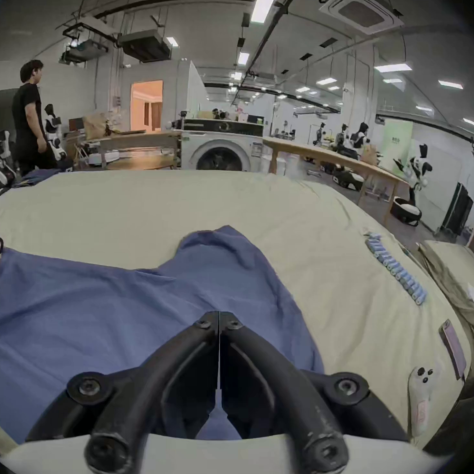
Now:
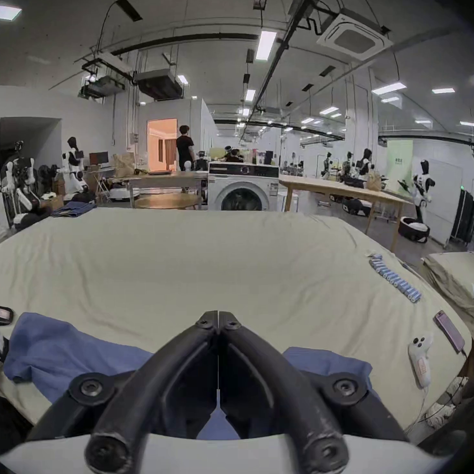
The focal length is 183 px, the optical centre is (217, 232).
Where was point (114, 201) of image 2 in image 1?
[93, 166]
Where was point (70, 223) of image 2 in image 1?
[27, 193]
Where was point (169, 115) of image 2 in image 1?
[155, 77]
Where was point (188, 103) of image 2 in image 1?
[175, 65]
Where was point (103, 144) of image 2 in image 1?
[84, 109]
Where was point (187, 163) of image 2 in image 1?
[168, 124]
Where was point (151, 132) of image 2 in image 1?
[135, 95]
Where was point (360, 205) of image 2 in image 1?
[351, 178]
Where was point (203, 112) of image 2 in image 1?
[191, 74]
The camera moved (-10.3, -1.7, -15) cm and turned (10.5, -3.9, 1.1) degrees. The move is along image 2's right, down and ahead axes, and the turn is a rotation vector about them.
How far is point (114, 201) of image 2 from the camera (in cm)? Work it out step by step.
In image 1: (93, 166)
Lens distortion: too large to triangulate
Depth ≈ 374.0 cm
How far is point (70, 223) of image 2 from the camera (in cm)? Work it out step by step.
In image 1: (27, 193)
Lens distortion: too large to triangulate
Depth ≈ 79.7 cm
